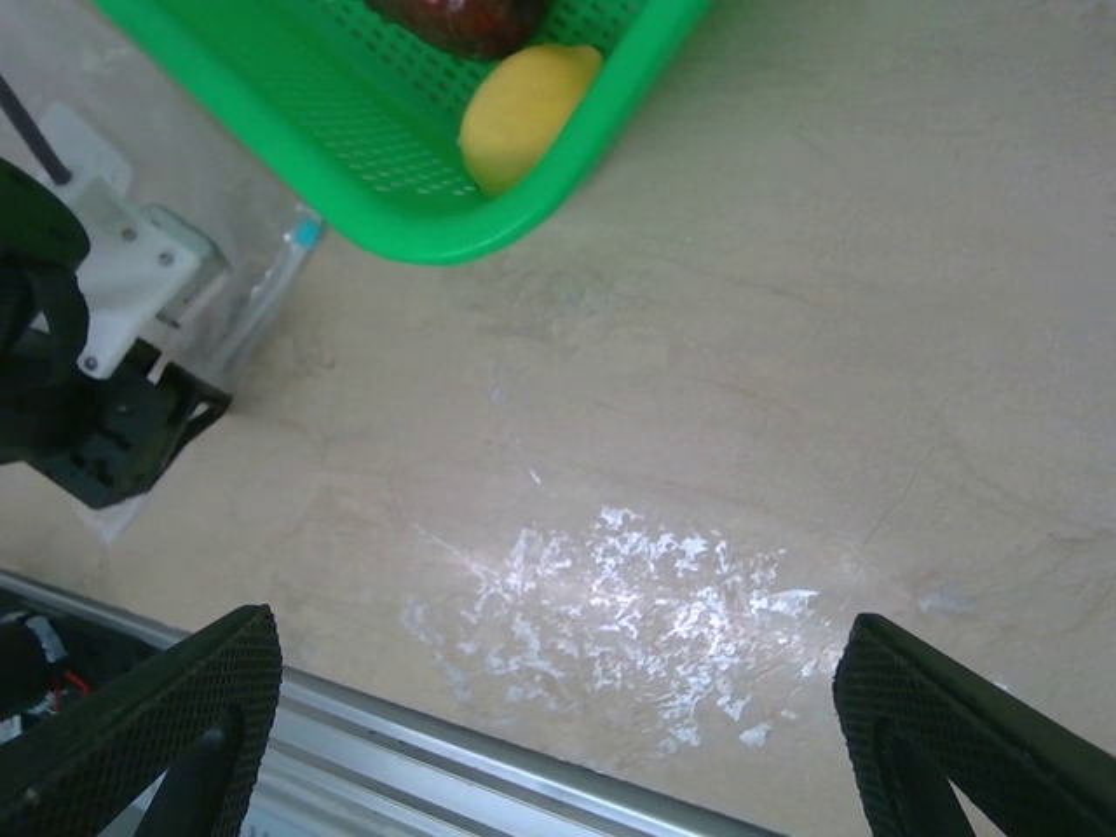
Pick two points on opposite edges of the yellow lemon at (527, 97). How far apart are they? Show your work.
Physical size ≈ 6.0 cm
Edges: (475, 176), (562, 46)
Size in pixels = √((562 - 475)² + (176 - 46)²) = 156 px
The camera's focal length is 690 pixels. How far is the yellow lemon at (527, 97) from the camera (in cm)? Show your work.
Depth = focal length · physical size / size in pixels = 690 · 6.0 / 156 = 26.5 cm
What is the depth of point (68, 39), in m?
0.423
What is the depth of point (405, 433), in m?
0.358
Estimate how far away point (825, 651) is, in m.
0.289
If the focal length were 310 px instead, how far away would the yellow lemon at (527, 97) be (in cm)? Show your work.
Depth = focal length · physical size / size in pixels = 310 · 6.0 / 156 = 11.9 cm
